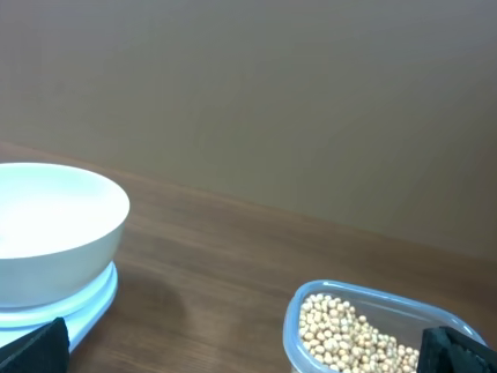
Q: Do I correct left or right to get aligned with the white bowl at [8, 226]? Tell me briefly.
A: From what I can see, left.
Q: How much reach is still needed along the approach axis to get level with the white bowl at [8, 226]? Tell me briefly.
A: The white bowl at [8, 226]: 24.9 centimetres.
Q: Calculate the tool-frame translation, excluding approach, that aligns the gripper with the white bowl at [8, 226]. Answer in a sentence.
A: Move 23.8 centimetres left and 9.7 centimetres down.
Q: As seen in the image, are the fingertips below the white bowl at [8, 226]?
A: Yes.
